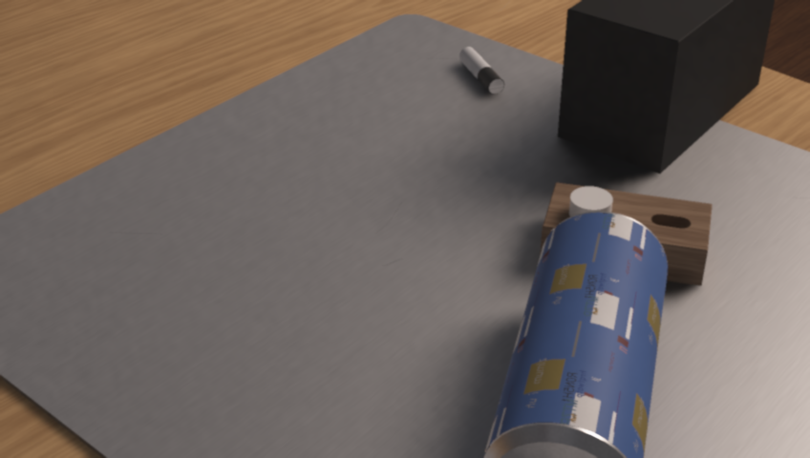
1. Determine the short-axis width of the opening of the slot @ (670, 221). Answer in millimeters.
9 mm
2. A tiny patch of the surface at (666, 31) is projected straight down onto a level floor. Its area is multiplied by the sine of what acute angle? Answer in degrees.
90 degrees
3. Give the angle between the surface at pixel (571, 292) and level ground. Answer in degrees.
16 degrees
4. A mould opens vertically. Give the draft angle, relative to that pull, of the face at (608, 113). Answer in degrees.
0 degrees
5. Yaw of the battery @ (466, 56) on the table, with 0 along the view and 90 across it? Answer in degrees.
20 degrees
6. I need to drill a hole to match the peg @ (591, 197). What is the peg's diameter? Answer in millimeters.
19 mm
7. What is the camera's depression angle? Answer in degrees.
35 degrees
